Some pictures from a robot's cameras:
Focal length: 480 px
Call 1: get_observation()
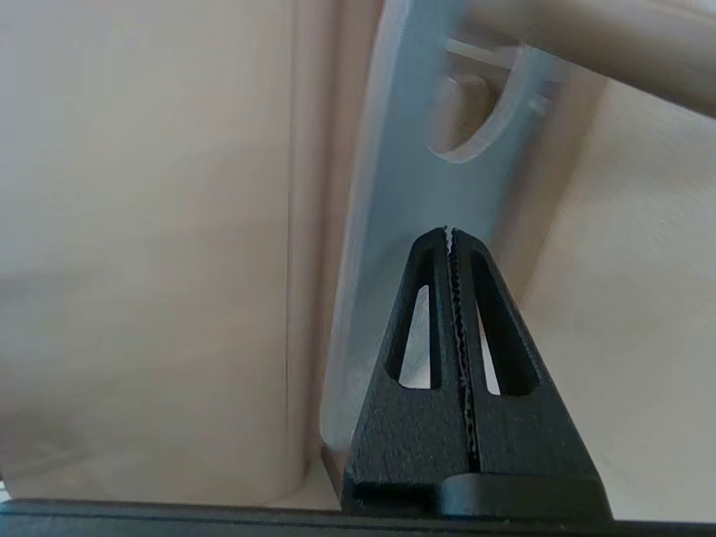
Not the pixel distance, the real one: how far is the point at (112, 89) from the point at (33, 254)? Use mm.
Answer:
189 mm.
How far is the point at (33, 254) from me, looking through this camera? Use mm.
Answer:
509 mm.
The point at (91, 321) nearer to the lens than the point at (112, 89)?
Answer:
No.
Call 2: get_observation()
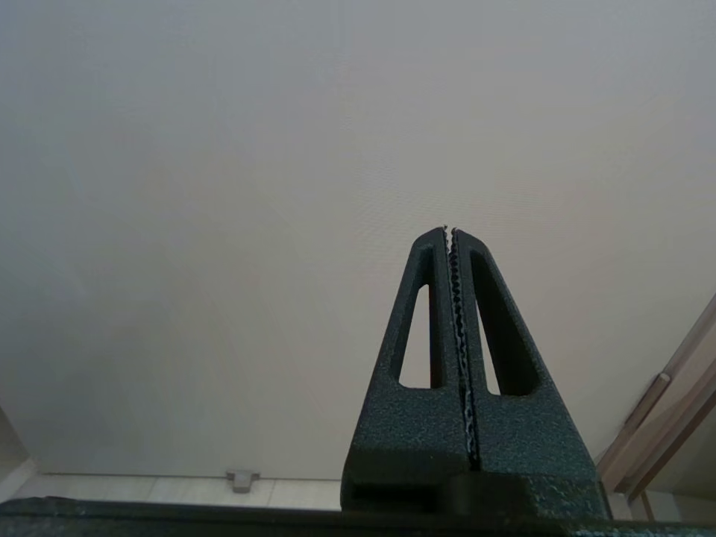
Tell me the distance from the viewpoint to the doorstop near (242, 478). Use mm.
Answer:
814 mm.
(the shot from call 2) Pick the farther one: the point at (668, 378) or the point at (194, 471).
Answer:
The point at (194, 471).
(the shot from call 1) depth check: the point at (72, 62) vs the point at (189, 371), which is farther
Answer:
The point at (189, 371).
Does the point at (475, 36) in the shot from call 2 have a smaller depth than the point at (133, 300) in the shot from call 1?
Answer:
Yes.
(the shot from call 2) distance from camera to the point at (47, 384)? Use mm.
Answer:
721 mm.
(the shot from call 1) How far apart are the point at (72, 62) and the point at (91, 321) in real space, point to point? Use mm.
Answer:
289 mm.
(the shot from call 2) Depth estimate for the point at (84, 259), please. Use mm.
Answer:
573 mm.
